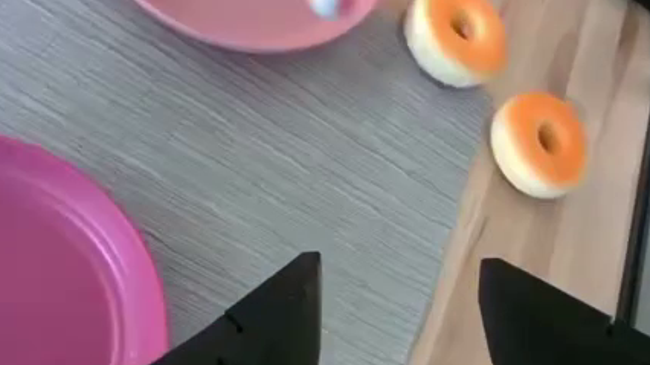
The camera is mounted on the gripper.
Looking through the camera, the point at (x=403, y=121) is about 374 mm away.
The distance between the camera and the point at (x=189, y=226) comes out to 295 mm.
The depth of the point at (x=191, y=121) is 315 mm.
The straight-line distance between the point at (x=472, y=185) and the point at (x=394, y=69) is 109 mm.
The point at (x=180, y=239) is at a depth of 291 mm.
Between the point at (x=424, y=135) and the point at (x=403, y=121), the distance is 20 mm.
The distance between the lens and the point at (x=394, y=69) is 385 mm.
